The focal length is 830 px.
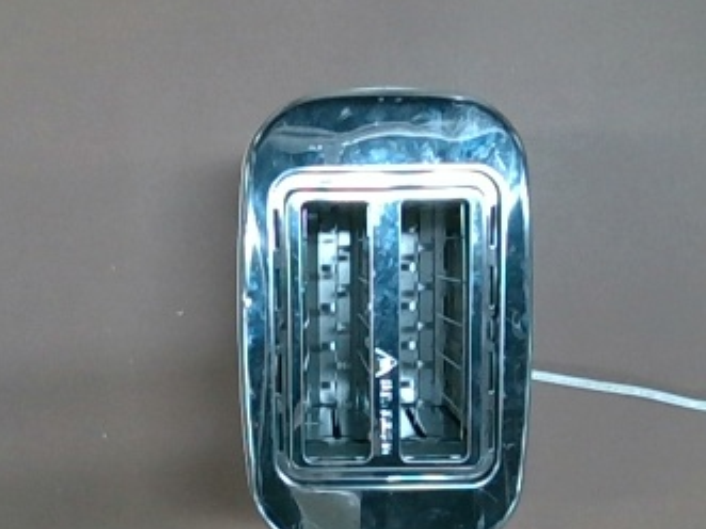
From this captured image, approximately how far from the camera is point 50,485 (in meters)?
0.61

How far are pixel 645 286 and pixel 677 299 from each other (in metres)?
0.03

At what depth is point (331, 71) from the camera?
611 mm

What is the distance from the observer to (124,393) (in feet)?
2.00

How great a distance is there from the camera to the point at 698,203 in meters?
0.62

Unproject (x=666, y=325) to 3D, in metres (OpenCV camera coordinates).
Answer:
(0.231, 0.046, 0.622)

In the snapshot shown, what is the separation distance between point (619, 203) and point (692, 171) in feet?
0.19

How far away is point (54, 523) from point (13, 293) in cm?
17.9

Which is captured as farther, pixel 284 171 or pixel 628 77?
pixel 628 77

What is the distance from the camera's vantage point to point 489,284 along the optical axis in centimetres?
44.1

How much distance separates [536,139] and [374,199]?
22.9 centimetres

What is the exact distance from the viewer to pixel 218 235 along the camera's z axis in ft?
2.00

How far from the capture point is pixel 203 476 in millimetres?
611

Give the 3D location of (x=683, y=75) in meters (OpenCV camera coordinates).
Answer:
(0.237, -0.134, 0.621)

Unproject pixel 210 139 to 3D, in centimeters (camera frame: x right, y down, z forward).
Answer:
(-10.5, -9.0, 60.8)

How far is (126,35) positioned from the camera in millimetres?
605

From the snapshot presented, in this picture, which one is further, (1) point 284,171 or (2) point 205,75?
(2) point 205,75

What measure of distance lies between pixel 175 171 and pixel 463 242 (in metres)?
0.26

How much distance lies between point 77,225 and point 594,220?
0.38 m

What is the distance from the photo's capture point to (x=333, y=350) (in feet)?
1.65
